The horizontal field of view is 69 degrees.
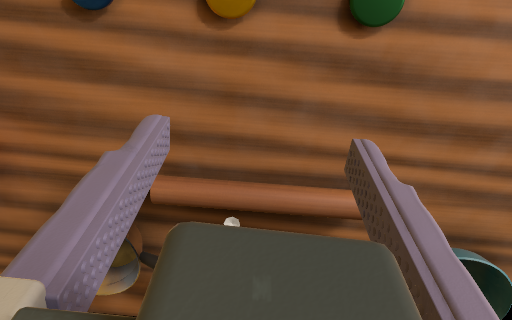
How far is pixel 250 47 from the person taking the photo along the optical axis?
387mm

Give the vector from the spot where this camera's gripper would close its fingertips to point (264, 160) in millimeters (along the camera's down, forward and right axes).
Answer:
(8, 282, 9)

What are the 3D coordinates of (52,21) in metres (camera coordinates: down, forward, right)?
(-0.145, 0.388, -0.213)

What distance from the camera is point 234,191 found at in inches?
17.35

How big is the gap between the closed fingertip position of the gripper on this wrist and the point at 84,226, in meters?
0.091

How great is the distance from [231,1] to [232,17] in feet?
0.048

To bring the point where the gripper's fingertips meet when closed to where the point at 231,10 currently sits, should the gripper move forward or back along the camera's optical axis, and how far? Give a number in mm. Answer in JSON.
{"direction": "forward", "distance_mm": 193}

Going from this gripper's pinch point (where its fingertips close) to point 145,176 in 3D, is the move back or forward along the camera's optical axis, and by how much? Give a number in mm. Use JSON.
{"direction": "back", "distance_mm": 37}

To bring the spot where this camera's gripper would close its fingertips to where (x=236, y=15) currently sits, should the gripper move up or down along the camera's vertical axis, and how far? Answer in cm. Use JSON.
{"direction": "up", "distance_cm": 13.5}

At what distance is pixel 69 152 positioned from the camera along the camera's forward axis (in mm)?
465

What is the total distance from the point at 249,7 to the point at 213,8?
0.116ft

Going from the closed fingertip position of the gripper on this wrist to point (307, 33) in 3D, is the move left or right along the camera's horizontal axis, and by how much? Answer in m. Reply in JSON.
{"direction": "right", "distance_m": 0.051}

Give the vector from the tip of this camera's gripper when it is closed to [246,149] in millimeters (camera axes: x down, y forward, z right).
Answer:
(-5, 277, -13)

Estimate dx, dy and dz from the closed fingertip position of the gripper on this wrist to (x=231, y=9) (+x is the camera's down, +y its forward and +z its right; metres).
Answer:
(-0.140, 0.193, -0.026)

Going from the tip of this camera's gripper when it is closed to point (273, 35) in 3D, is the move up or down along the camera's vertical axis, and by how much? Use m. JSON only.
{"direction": "up", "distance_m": 0.120}

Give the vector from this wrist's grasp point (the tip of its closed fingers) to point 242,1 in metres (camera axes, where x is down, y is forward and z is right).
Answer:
(-0.146, 0.188, -0.015)

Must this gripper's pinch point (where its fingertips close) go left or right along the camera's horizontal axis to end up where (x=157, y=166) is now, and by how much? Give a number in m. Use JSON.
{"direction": "left", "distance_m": 0.041}

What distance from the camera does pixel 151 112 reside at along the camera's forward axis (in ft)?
1.412

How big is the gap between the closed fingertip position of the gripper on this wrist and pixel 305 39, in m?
0.245

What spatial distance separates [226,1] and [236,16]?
0.017 metres
